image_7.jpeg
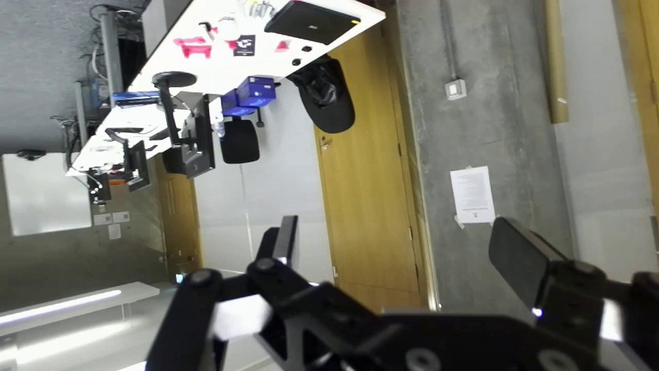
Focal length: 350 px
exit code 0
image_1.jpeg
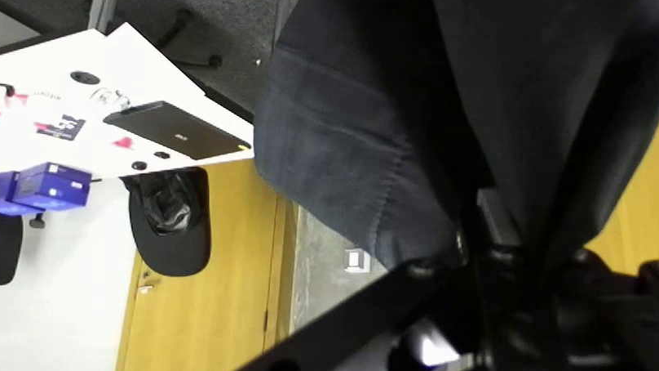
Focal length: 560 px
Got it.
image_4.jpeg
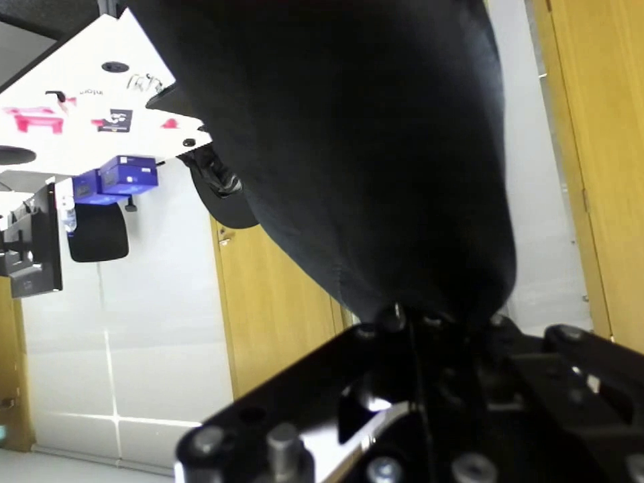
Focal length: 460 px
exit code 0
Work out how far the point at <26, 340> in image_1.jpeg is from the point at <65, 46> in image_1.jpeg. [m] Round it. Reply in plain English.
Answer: Somewhere around 3.1 m.
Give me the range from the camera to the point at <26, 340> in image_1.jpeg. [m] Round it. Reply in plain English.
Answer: Maybe 3.8 m.
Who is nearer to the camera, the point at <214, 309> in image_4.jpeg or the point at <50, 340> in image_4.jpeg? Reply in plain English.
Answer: The point at <214, 309> in image_4.jpeg is nearer the lens.
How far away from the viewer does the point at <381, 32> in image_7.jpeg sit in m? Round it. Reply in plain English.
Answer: Looks like 2.8 m.
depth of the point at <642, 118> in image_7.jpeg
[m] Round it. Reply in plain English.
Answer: About 1.8 m from the camera.
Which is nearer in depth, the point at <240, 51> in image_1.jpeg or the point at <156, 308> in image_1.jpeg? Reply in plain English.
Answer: the point at <240, 51> in image_1.jpeg
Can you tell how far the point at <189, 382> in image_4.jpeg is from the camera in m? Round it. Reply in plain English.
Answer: 3.7 m, roughly.
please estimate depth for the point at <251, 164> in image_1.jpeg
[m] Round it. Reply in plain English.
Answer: I'd say 3.3 m.
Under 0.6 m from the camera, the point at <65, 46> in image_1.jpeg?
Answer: No.
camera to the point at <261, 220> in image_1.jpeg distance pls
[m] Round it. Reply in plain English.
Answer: It's roughly 3.2 m from the lens.
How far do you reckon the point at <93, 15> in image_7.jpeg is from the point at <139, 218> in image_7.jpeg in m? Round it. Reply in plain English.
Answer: They're about 5.3 m apart.
